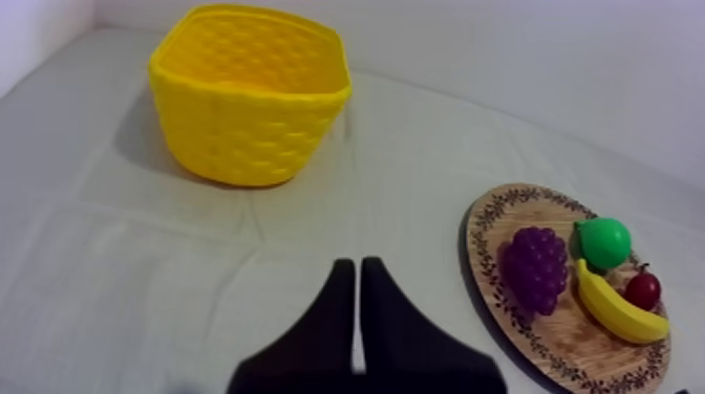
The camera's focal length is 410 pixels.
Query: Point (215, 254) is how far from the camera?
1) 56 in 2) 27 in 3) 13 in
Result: 3
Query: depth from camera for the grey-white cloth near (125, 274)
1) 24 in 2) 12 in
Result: 2
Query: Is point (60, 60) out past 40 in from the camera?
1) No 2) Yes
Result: 1
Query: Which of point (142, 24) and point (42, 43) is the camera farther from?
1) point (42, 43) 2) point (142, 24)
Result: 2
